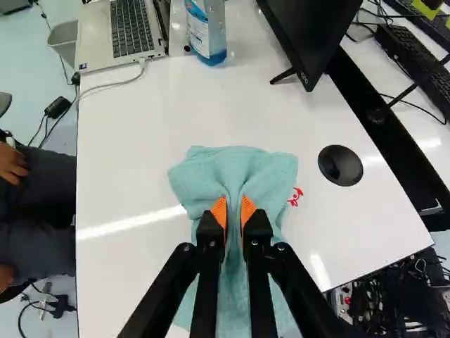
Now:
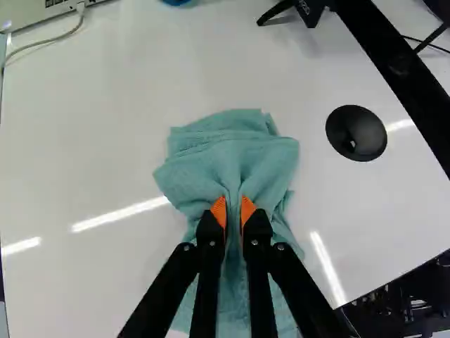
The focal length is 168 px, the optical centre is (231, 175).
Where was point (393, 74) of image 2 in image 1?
[370, 122]
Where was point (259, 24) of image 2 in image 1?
[271, 83]
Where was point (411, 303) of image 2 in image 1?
[405, 324]
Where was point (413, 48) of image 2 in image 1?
[387, 103]
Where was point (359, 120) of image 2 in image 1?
[343, 156]
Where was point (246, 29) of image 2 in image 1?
[261, 86]
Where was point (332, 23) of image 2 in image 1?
[326, 83]
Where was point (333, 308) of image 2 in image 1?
[322, 292]
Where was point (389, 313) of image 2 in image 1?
[384, 333]
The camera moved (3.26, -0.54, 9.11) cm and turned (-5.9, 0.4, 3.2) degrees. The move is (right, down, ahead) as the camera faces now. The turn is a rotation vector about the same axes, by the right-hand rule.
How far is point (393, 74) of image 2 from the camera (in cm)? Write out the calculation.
Same point in image 1: (370, 122)
Lens distortion: too large to triangulate
Depth ~ 28.1 cm
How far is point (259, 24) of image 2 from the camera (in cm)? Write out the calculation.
Same point in image 1: (271, 83)
Lens distortion: small
Corrected for the turn = (271, 83) rotated by (5.9, -0.4, -3.2) degrees = (266, 57)
Parallax in y = 57 - 24 = 33 px
Pixels from centre = 57 - 175 = -118 px
Depth = (focal length * move down - pixels from centre * move ahead) / parallax = (168 * (-0.54) - (-118) * 9.11) / 33 = (-90.72 - (-1074.98)) / 33 = 984.26 / 33 = 29.8 cm
